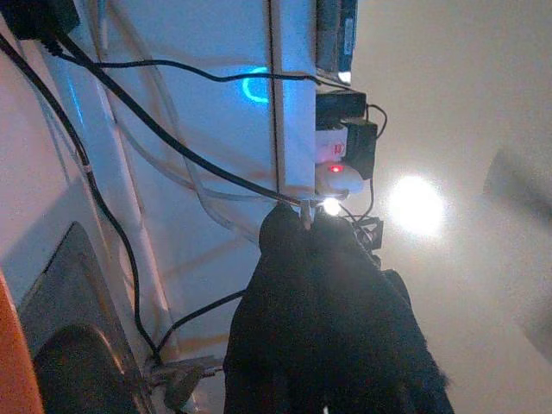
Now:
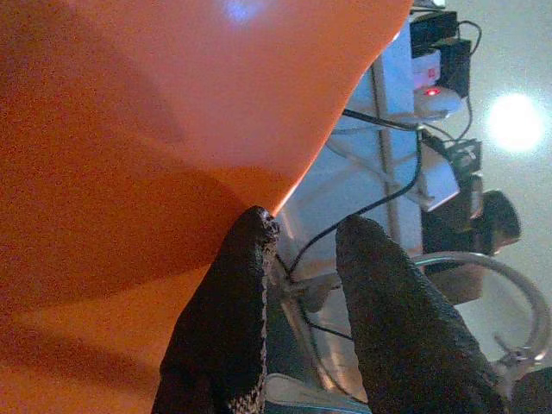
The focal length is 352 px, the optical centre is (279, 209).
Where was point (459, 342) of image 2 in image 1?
on the gripper
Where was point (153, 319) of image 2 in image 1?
out of view
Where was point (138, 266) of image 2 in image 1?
out of view
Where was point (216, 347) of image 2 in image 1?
on the gripper
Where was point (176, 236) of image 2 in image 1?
out of view
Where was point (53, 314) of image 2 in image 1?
out of view
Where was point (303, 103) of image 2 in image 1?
out of view
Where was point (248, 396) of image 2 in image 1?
out of view
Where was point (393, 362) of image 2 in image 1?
on the gripper
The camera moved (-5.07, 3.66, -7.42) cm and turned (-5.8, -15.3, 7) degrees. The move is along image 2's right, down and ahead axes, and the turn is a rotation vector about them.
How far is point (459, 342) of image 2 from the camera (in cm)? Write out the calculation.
Match in image 1: it moves with the camera, so can't triangulate
Depth ≈ 5.8 cm
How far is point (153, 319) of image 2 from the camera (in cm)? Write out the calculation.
Match in image 1: out of view, so can't triangulate
Depth ≈ 8.9 cm
